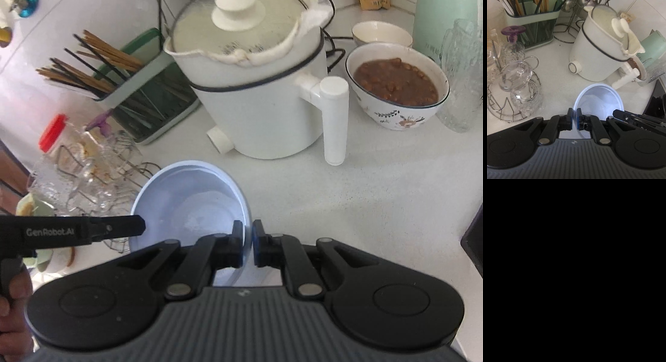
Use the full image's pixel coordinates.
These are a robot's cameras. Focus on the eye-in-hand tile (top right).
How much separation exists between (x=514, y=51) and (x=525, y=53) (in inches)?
4.63

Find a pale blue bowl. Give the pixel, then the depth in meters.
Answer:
[600, 99], 0.223 meters

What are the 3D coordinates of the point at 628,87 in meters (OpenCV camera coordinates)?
(0.225, -0.007, 0.411)

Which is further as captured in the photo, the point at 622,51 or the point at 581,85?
the point at 581,85

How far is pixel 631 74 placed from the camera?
0.266 metres

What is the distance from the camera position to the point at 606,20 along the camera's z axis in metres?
0.209

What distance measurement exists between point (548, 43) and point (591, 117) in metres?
0.334

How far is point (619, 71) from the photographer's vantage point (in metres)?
0.406

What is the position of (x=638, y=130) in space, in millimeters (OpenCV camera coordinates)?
(48, 33, 66)

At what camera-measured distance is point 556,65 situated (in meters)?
0.322

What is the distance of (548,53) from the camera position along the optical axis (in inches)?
12.99

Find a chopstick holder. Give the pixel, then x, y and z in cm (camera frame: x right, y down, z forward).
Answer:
[533,22], at (-11.5, -18.1, 21.8)

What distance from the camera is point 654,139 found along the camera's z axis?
51 mm

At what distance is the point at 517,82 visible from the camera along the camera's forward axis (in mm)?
141

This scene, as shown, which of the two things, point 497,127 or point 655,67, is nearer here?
point 497,127

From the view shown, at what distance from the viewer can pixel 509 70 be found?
136mm

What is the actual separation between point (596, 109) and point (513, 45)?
0.239m

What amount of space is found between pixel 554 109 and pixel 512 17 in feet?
0.869

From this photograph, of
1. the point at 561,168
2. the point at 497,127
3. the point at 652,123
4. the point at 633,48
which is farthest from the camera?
the point at 633,48
